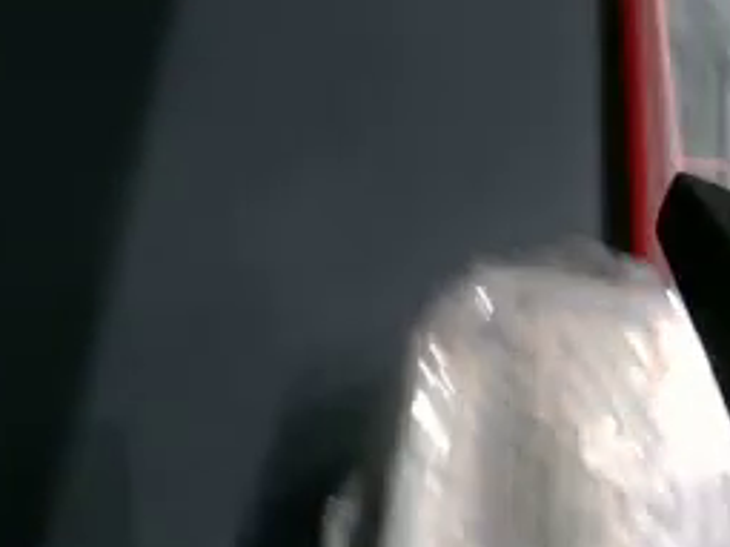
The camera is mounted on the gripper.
Could you estimate how far point (445,181) is from the camera? Roughly is fine. Reply in plain English.
In this image, the depth of point (445,181) is roughly 0.27 m.
Does point (525,436) appear closer to the camera than point (396,150) in this picture? Yes or no?
Yes.
Report the depth value at the tub located at (576,531). Roughly is fine. Reply in plain English.
The tub located at (576,531) is at a depth of 0.15 m.
Where along the depth axis is point (90,482), counting from the camera? Roughly is fine. Reply in plain English.
The image puts point (90,482) at a depth of 0.24 m.
